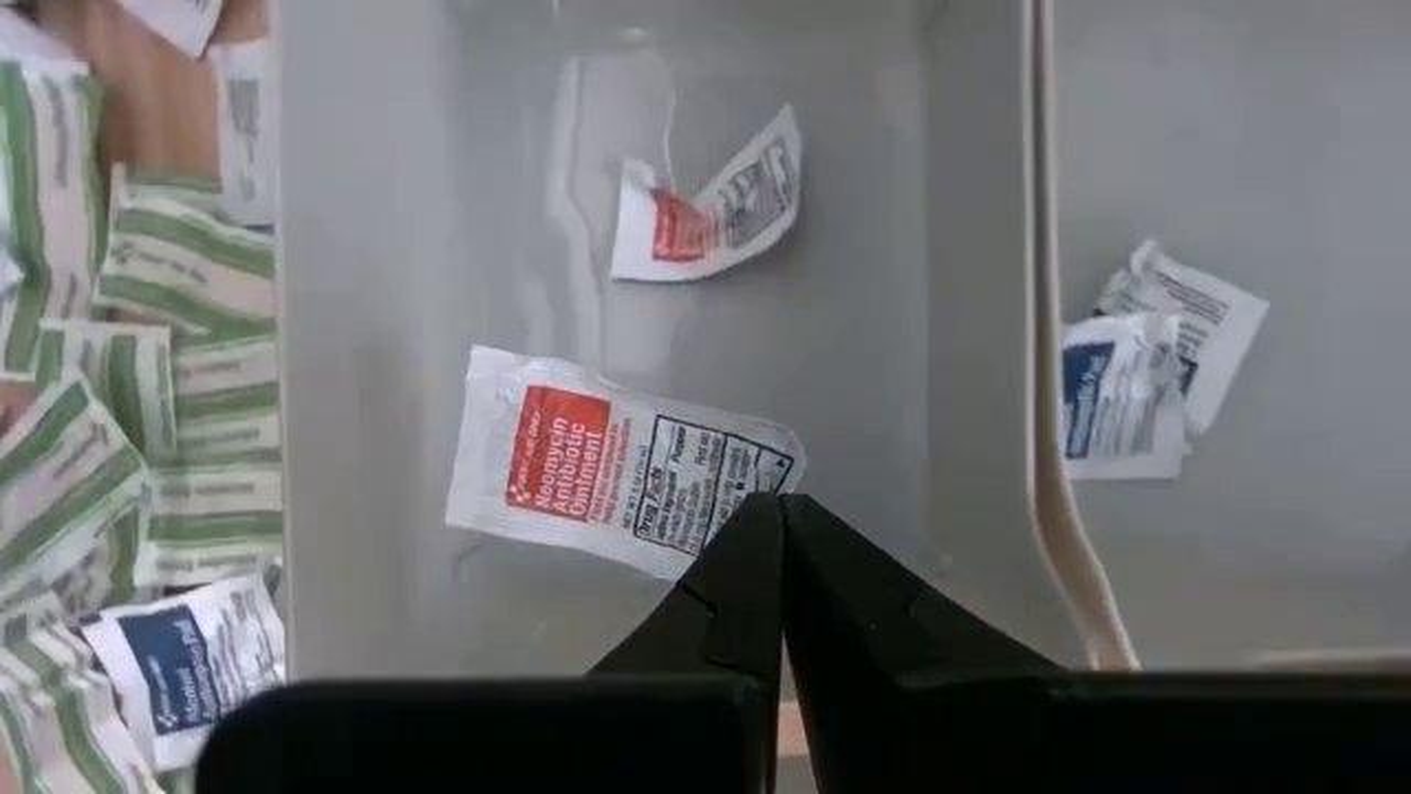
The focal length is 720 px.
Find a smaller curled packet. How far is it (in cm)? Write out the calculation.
Position in the image: (724, 230)
Endpoints: (614, 237), (801, 171)
Size in the image = sqrt((801 - 614)**2 + (237 - 171)**2) = 198 px
True size ~ 5.4 cm
Depth = focal length * true size / size in the image = 720 * 5.4 / 198 = 19.6 cm
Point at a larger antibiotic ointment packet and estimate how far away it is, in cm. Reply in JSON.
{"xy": [622, 459], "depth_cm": 19.4}
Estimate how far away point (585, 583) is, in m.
0.196
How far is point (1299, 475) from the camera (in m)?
0.196
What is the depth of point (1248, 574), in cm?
19.5
